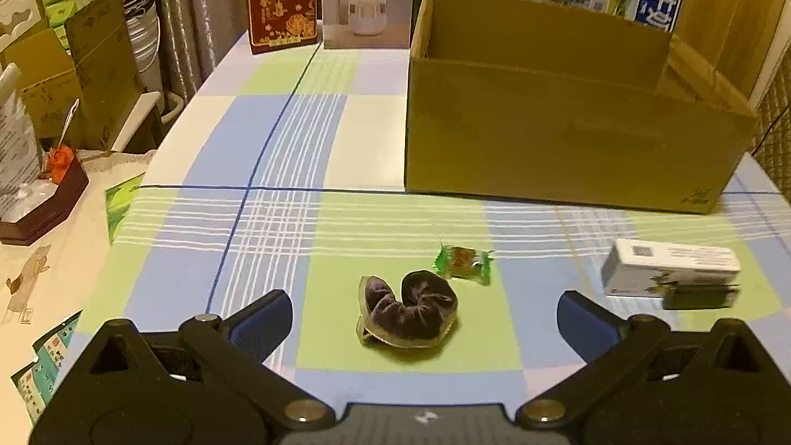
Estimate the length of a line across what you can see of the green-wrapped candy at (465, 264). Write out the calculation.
Real size ~ 4.5 cm
Opposite edges: (434, 259), (491, 269)
Size in the image = sqrt((491 - 434)**2 + (269 - 259)**2) = 58 px
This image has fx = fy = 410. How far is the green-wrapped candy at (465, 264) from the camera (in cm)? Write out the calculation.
Depth = focal length * real size / size in the image = 410 * 4.5 / 58 = 31.8 cm
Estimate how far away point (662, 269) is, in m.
0.27
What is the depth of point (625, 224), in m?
0.36
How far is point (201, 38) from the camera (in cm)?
136.2
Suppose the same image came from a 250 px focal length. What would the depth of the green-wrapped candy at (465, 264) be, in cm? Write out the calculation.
Depth = focal length * real size / size in the image = 250 * 4.5 / 58 = 19.4 cm
